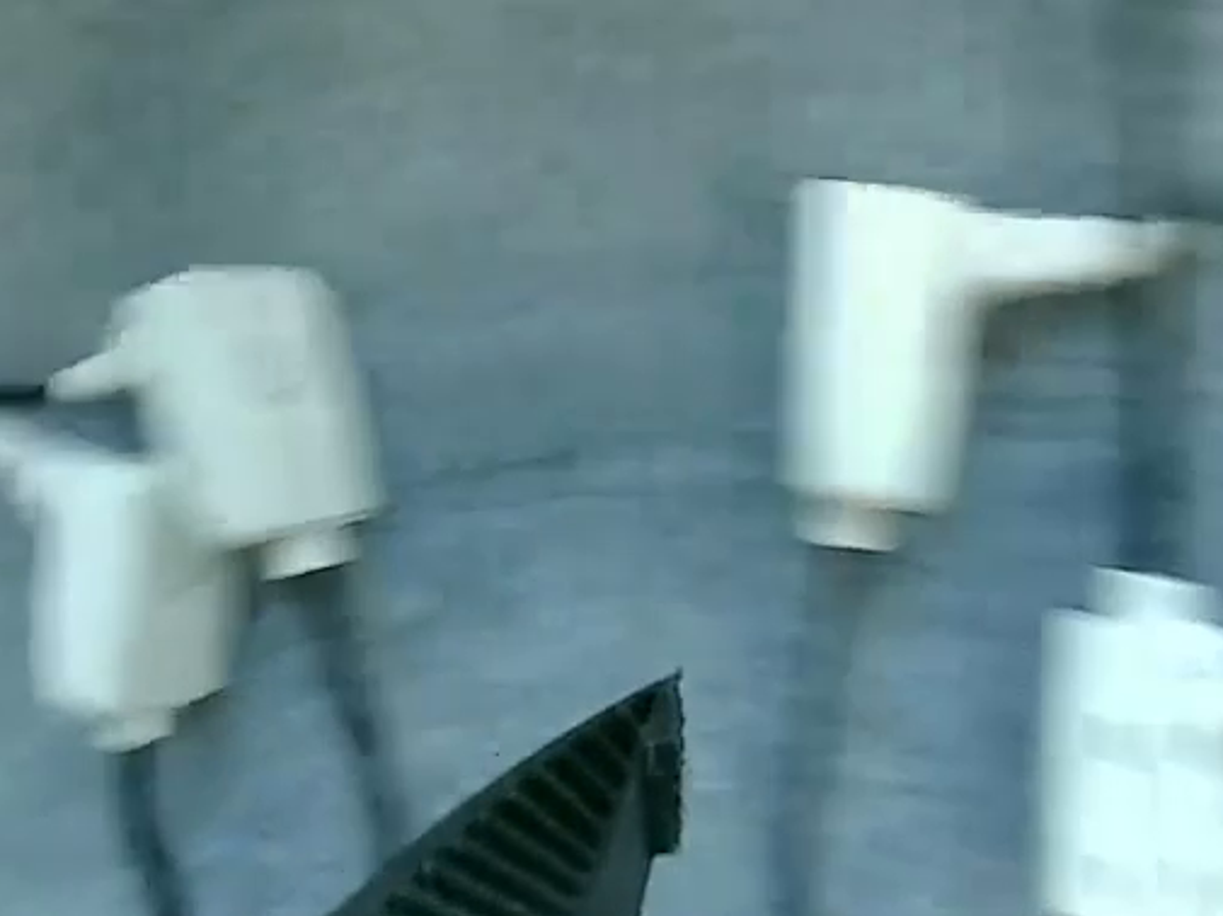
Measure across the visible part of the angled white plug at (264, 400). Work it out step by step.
Actual size ≈ 5.2 cm
Endpoints: (180, 491), (341, 319)
Size in the image = sqrt((341 - 180)^2 + (491 - 319)^2) = 236 px
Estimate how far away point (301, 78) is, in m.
0.250
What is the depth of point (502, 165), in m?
0.237
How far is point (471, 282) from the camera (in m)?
0.238
